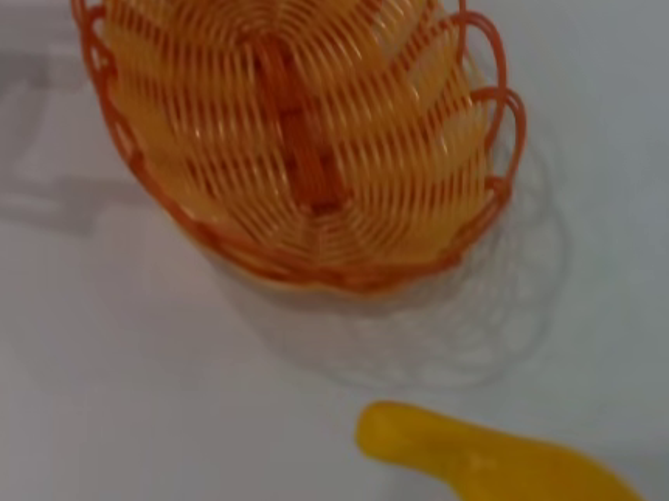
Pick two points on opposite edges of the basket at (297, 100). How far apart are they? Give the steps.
Actual size ~ 12.3 cm
Edges: (98, 93), (516, 93)
Size in the image = 516 - 98 = 418 px
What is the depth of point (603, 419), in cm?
27.0
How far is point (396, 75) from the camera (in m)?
0.313
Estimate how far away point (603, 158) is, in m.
0.322
